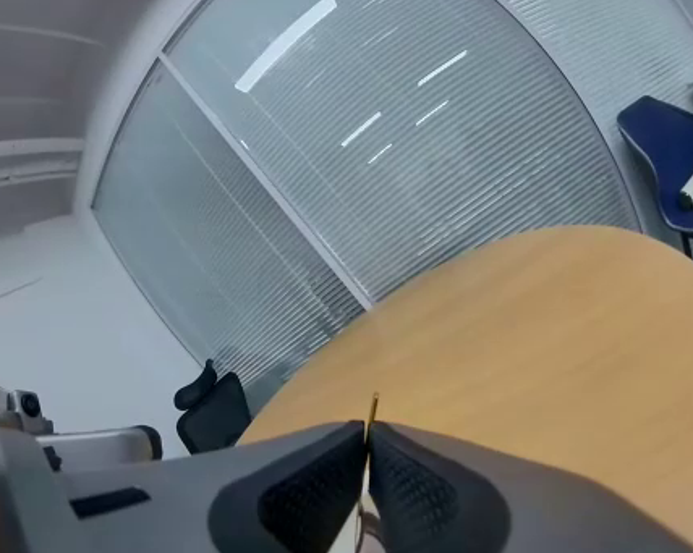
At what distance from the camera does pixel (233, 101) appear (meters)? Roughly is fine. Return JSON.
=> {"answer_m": 0.84}
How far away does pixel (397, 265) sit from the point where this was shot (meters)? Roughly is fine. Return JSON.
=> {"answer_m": 0.86}
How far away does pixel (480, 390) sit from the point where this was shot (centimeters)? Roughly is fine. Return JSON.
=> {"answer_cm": 22}
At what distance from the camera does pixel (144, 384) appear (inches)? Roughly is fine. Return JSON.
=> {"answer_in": 42}
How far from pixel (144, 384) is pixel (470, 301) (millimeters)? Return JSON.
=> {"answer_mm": 1601}
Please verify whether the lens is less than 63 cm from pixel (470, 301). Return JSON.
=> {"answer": true}
